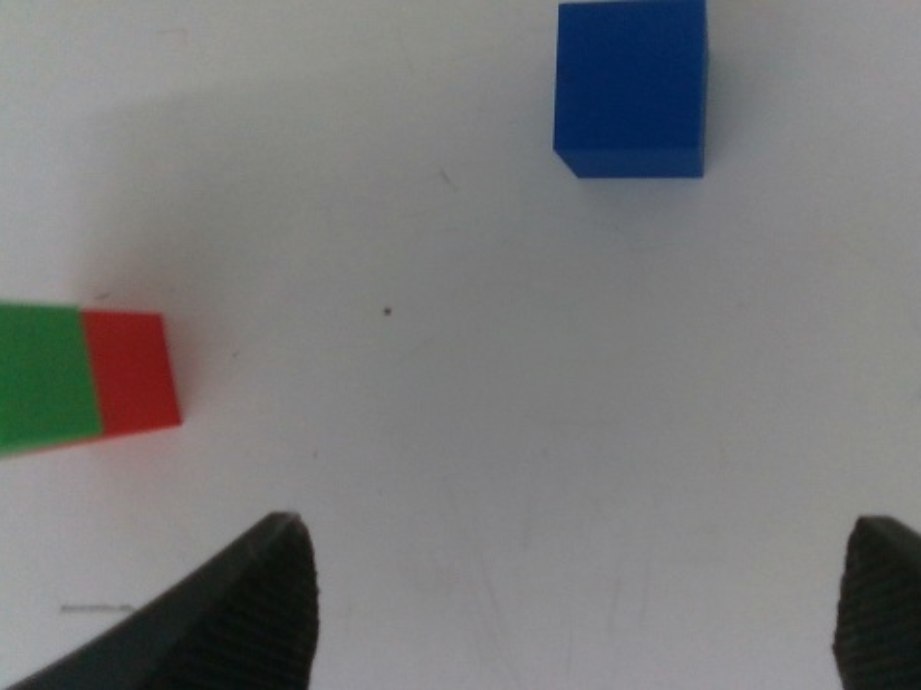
Compared with the jaws, the green cube at (4, 370) is off to the left.
Compared with the jaws, the dark-blue cube at (632, 45) is off to the right.
Ignoring sideways offset, the green cube at (4, 370) is ahead of the fingertips along the gripper's axis by 162 millimetres.
The along-axis distance from the fingertips to the dark-blue cube at (632, 45) works out to 204 millimetres.
